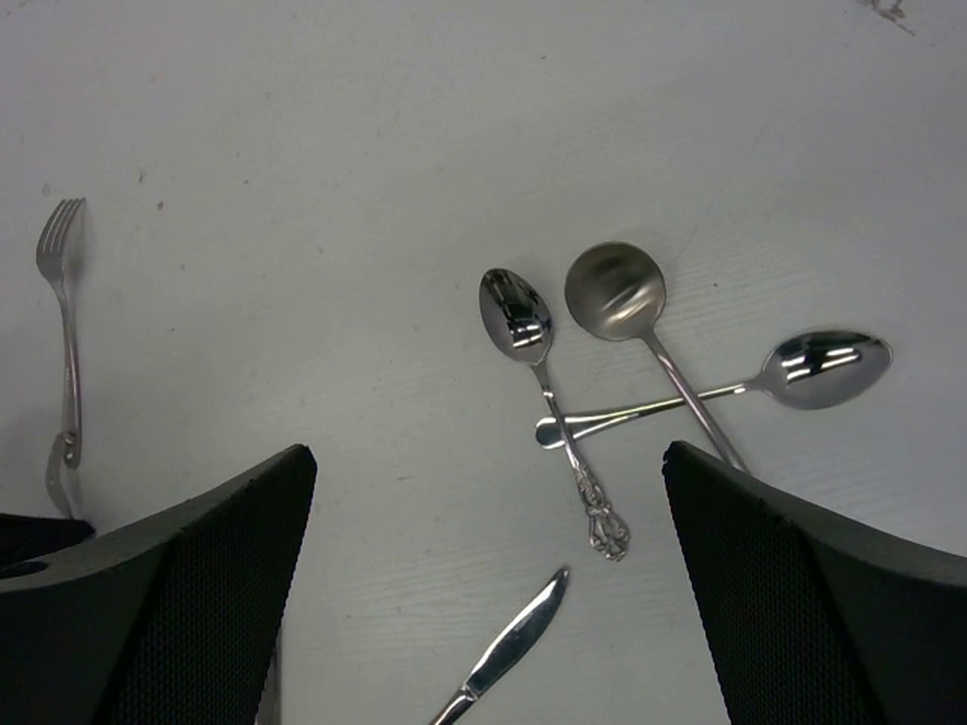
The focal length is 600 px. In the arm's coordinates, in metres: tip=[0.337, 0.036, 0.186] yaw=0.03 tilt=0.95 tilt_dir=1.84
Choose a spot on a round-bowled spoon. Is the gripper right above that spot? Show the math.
Round-bowled spoon: at (615, 283)
Spot straight below the gripper: (596, 415)
Offset right in the picture ≈ 0.014 m
Offset up in the picture ≈ 0.065 m
Picture right, in the arm's axes = (cos(yaw), sin(yaw)) = (cos(0.03), sin(0.03)) = (1.000, 0.030)
Picture up, in the arm's axes = (-sin(yaw), cos(yaw)) = (-0.030, 1.000)
Move = offset right × picture right + offset up × picture up = 0.014 × (1.000, 0.030) + 0.065 × (-0.030, 1.000) = (0.012, 0.065) m
Goal = tip + move = (0.337, 0.036) + (0.012, 0.065) = (0.349, 0.101) m
Length of the move = √(0.012² + 0.065²) = 0.066 m
Lined up (within 0.02 m)? 0.066 ≥ 0.02, so no
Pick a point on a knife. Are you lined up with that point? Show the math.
Knife: at (529, 626)
Spot straight below the gripper: (596, 415)
Offset right in the picture ≈ -0.036 m
Offset up in the picture ≈ -0.116 m
Picture right, in the arm's axes = (cos(yaw), sin(yaw)) = (cos(0.03), sin(0.03)) = (1.000, 0.030)
Picture up, in the arm's axes = (-sin(yaw), cos(yaw)) = (-0.030, 1.000)
Move = offset right × picture right + offset up × picture up = -0.036 × (1.000, 0.030) + (-0.116) × (-0.030, 1.000) = (-0.033, -0.117) m
Goal = tip + move = (0.337, 0.036) + (-0.033, -0.117) = (0.304, -0.081) m
Length of the move = √((-0.033)² + (-0.117)²) = 0.122 m
Lined up (within 0.02 m)? 0.122 ≥ 0.02, so no
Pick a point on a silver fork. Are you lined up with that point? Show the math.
Silver fork: at (65, 222)
Spot straight below the gripper: (596, 415)
Offset right in the picture ≈ -0.375 m
Offset up in the picture ≈ 0.133 m
Picture right, in the arm's axes = (cos(yaw), sin(yaw)) = (cos(0.03), sin(0.03)) = (1.000, 0.030)
Picture up, in the arm's axes = (-sin(yaw), cos(yaw)) = (-0.030, 1.000)
Move = offset right × picture right + offset up × picture up = -0.375 × (1.000, 0.030) + 0.133 × (-0.030, 1.000) = (-0.379, 0.122) m
Goal = tip + move = (0.337, 0.036) + (-0.379, 0.122) = (-0.042, 0.158) m
Length of the move = √((-0.379)² + 0.122²) = 0.398 m
Lined up (within 0.02 m)? 0.398 ≥ 0.02, so no
